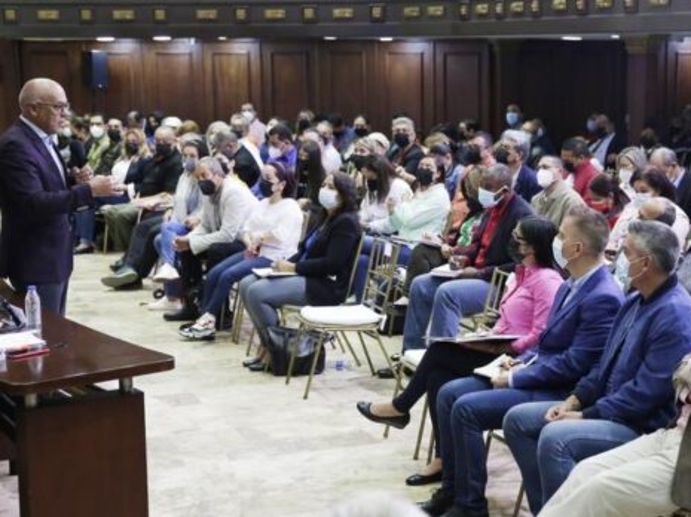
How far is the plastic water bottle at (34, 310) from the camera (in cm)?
552.3
